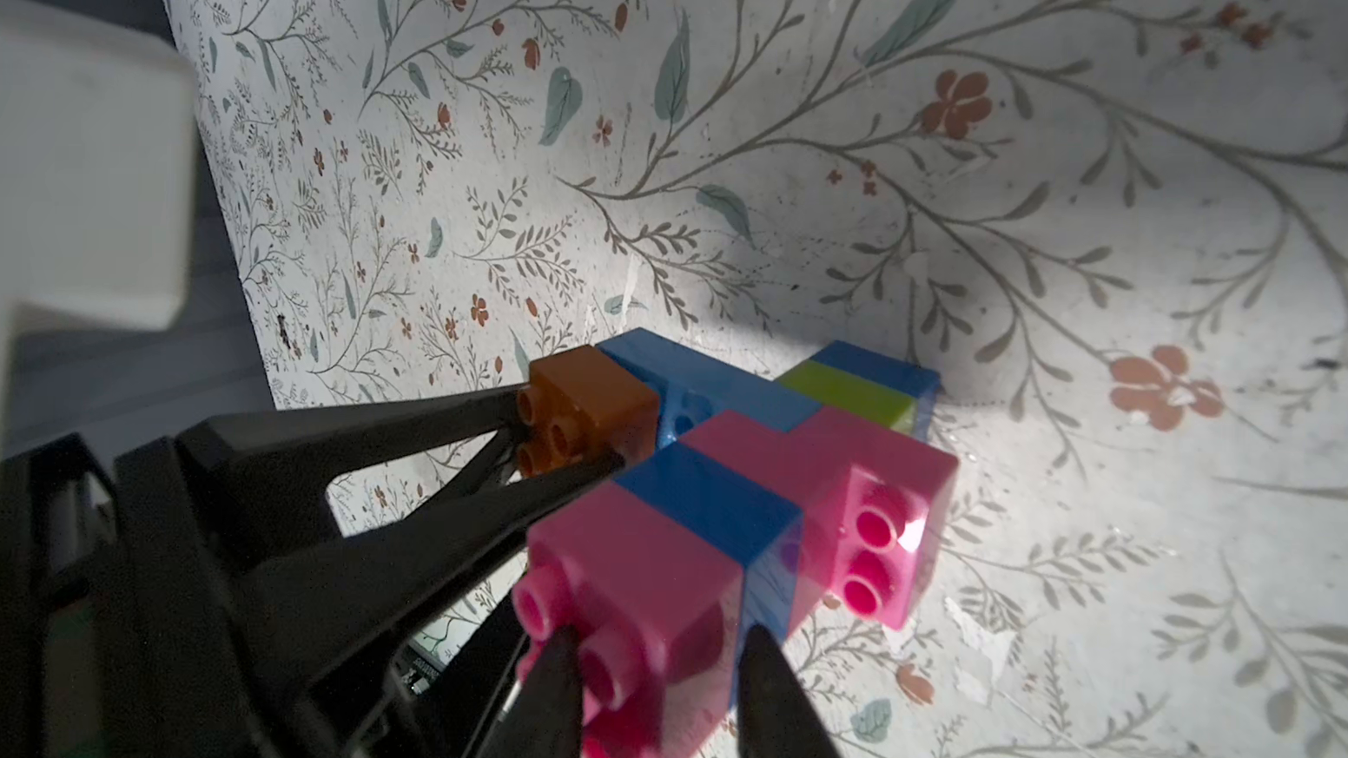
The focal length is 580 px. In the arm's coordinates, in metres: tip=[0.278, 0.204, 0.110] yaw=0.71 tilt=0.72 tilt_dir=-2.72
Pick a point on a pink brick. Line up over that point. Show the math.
Pink brick: at (627, 579)
Going straight down, the gripper lands at: (673, 655)
Error right in the image ≈ -0.005 m
Error up in the image ≈ 0.015 m
Image right, in the arm's axes = (cos(yaw), sin(yaw)) = (cos(0.71), sin(0.71)) = (0.758, 0.652)
Image up, in the arm's axes = (-sin(yaw), cos(yaw)) = (-0.652, 0.758)
Move = error right × image right + error up × image up = -0.005 × (0.758, 0.652) + 0.015 × (-0.652, 0.758) = (-0.014, 0.008) m
New position = tip + move = (0.278, 0.204) + (-0.014, 0.008) = (0.264, 0.212) m
Distance to move = √((-0.014)² + 0.008²) = 0.016 m
Lined up to begin with (within 0.02 m)? 0.016 < 0.02, so yes
